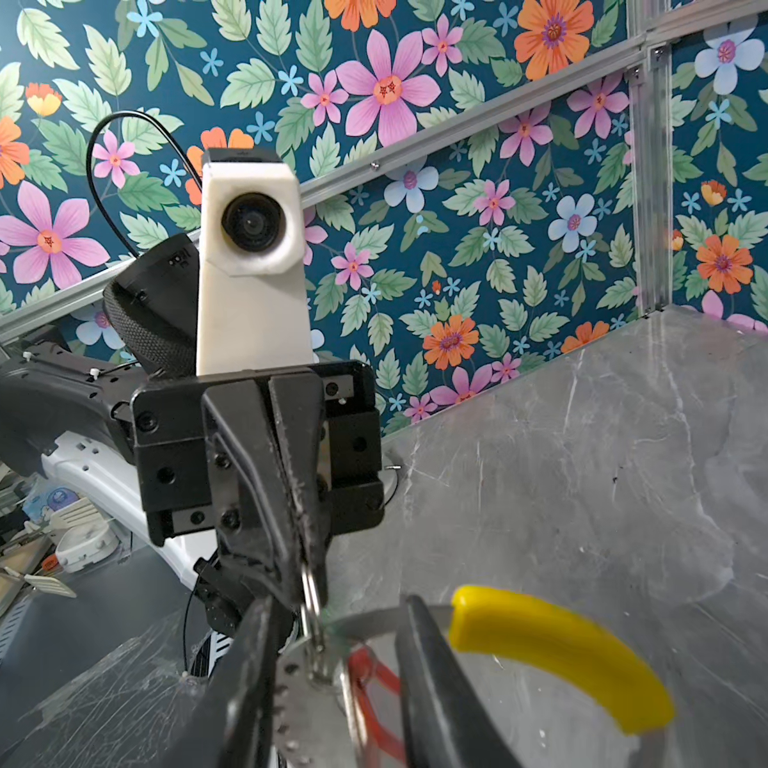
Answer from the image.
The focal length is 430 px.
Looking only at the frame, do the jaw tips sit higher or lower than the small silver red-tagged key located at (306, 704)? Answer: higher
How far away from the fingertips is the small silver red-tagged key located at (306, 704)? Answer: approximately 0.028 m
